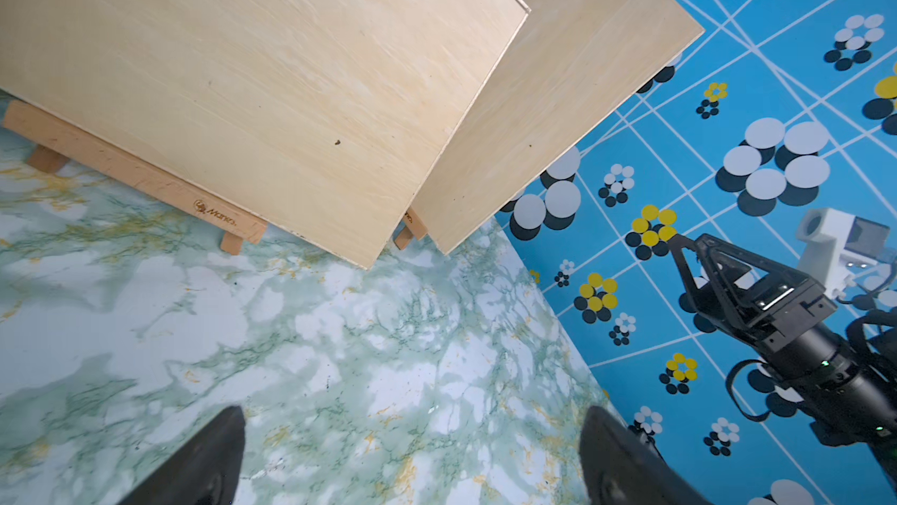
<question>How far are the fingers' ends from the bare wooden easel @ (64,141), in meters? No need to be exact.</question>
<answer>0.35</answer>
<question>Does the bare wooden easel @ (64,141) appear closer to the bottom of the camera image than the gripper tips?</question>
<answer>no</answer>
